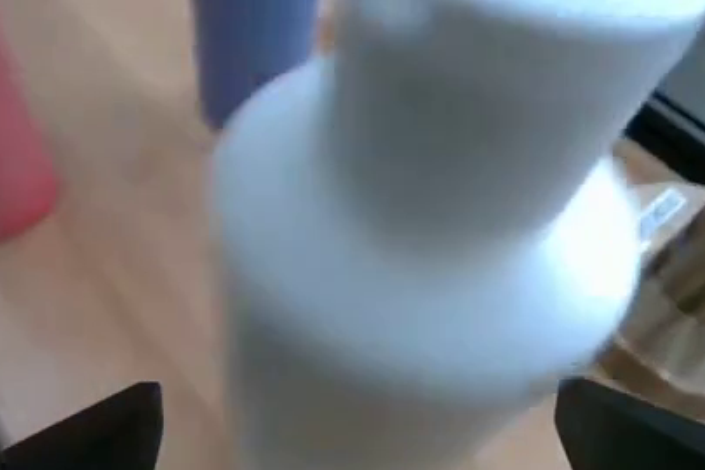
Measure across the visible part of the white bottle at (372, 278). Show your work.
True size ≈ 4.4 cm
Edges: (225, 278), (636, 278)
Size in pixels = 636 - 225 = 411 px
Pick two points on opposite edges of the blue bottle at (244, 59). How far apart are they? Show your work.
True size ≈ 4.4 cm
Edges: (197, 59), (303, 59)
Size in pixels = 303 - 197 = 106 px
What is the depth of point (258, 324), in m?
0.061
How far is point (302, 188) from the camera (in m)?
0.057
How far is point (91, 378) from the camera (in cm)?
18.7
